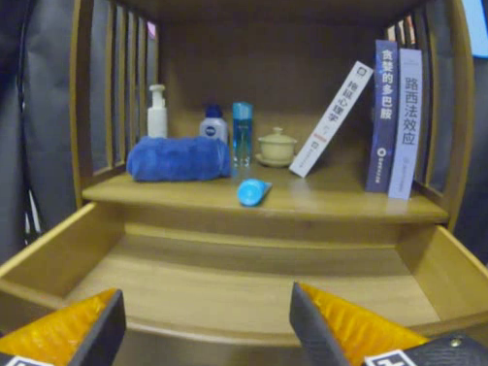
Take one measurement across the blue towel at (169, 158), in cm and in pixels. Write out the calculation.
True size ≈ 16.9 cm
Endpoints: (127, 159), (229, 158)
Apparent size = √((229 − 127)² + (159 − 158)²) = 102 px
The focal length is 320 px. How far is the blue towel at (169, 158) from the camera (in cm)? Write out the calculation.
Distance from the camera = focal length × true size / apparent size = 320 × 16.9 / 102 = 53.0 cm
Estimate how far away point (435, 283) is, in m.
0.322
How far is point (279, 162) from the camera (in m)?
0.622
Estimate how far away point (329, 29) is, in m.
0.638
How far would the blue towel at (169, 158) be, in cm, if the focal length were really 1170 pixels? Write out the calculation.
Distance from the camera = focal length × true size / apparent size = 1170 × 16.9 / 102 = 193.9 cm
